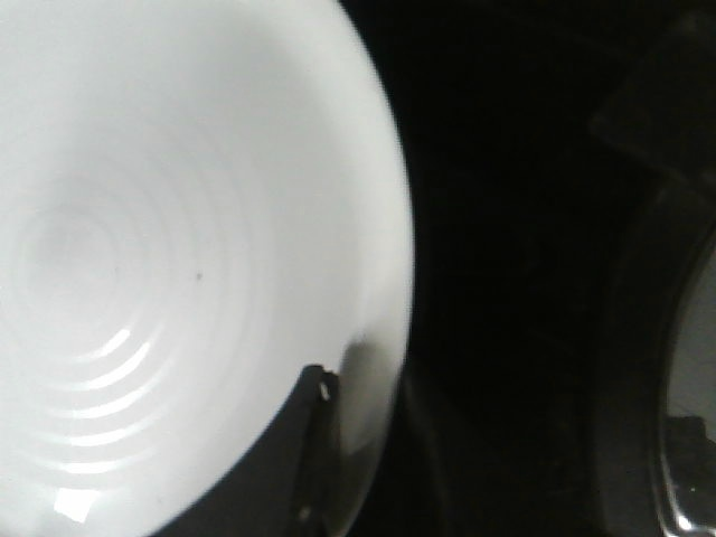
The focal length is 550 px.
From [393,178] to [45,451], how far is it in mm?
118

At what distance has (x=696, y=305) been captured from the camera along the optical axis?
11.0cm

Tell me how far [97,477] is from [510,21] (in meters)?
0.151

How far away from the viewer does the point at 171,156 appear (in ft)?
0.467

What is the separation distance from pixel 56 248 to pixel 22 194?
1.8 cm

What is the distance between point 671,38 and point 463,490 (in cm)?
10.4

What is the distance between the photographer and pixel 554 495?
0.122 m

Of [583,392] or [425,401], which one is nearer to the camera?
[425,401]

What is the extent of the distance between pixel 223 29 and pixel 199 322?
0.238 ft

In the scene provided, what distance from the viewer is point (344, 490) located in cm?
10.9

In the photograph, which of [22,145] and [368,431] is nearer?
[368,431]

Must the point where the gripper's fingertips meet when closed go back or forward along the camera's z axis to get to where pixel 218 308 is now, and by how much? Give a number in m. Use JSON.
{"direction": "forward", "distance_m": 0.024}

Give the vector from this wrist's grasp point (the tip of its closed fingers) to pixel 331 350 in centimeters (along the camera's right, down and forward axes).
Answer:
(-0.8, -1.1, 0.5)

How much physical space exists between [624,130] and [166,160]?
0.109 meters

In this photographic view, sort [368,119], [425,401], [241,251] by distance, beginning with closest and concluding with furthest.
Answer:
1. [425,401]
2. [368,119]
3. [241,251]

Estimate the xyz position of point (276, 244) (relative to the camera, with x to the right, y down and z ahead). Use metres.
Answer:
(-0.019, -0.003, 0.135)

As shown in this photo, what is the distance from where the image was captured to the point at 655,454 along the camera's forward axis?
111 mm

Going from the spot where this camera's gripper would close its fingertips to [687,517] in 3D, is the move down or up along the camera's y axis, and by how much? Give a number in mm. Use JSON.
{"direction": "down", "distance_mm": 20}

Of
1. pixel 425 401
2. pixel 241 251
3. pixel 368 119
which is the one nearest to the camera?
pixel 425 401

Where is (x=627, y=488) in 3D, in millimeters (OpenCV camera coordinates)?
(55, 47, 112)

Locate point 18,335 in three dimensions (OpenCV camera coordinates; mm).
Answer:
(-92, 22, 152)

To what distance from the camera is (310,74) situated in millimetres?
124

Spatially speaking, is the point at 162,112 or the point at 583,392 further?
the point at 162,112

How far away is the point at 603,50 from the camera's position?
0.122 metres

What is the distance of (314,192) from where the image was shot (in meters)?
0.128

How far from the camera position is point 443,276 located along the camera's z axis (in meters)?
0.129

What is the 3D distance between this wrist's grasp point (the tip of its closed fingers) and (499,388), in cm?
3.2
